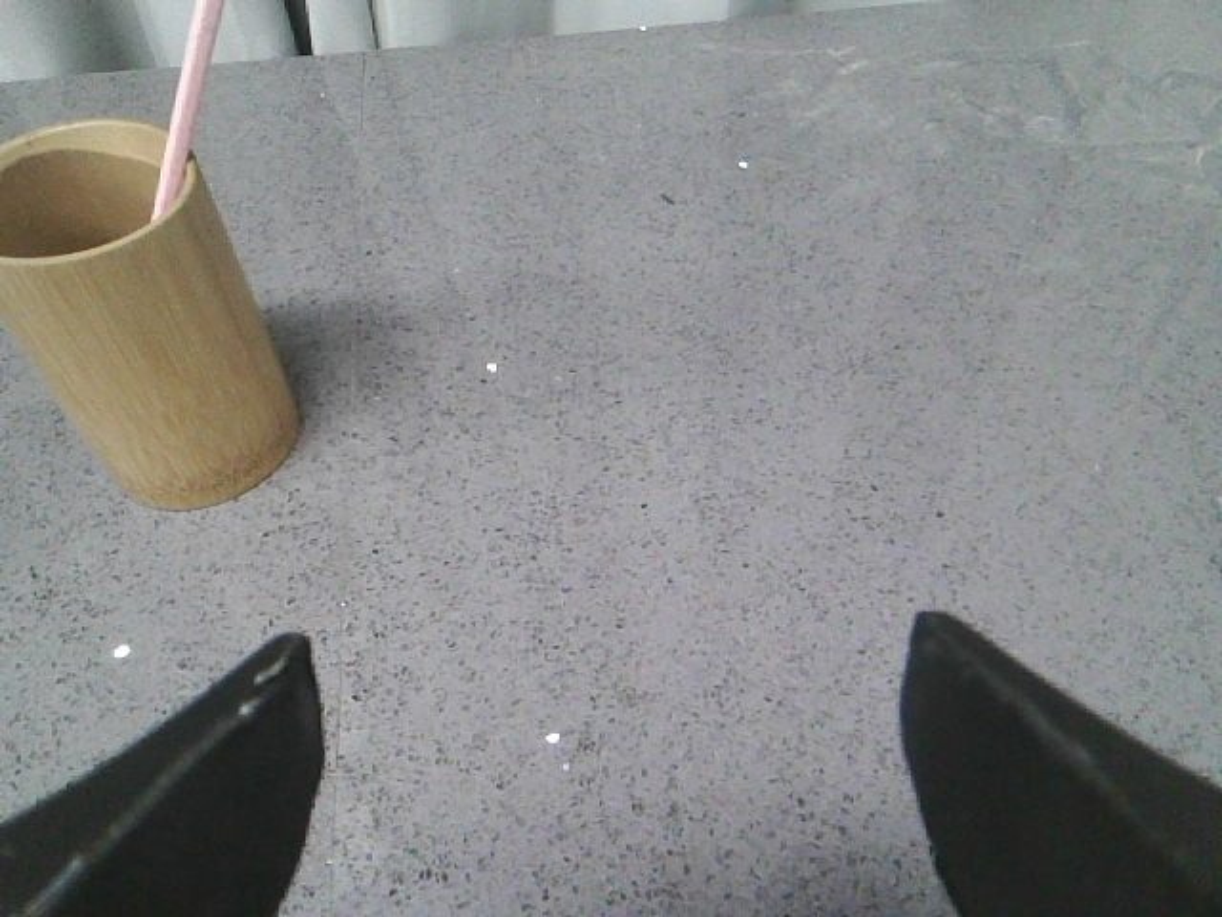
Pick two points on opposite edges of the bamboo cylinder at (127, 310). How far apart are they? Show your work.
True span ≈ 14.6 cm
Edges: (51, 128), (209, 503)
Apparent span = √((209 − 51)² + (503 − 128)²) = 407 px
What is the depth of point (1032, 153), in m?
0.540
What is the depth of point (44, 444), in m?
0.406
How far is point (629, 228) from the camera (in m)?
0.501
